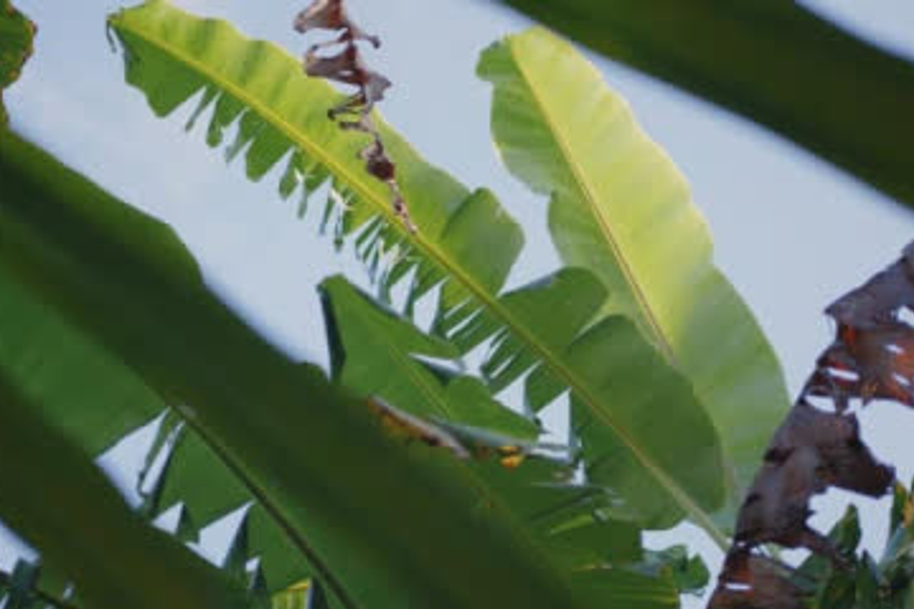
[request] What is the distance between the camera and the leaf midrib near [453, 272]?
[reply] 4.47 m
